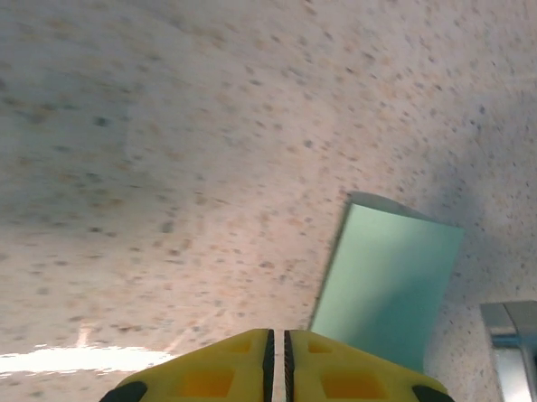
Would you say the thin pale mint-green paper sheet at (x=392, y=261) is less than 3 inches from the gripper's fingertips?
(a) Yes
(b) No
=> (b)
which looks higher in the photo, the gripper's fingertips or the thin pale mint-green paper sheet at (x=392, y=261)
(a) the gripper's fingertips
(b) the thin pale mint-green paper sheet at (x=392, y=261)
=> (b)
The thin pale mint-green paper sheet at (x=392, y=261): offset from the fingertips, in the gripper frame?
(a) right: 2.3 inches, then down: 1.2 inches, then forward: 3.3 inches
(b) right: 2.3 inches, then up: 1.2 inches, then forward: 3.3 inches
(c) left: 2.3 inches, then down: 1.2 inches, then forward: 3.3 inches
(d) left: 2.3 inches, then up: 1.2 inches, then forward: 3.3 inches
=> (a)
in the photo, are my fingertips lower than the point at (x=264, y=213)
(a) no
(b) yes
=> (b)
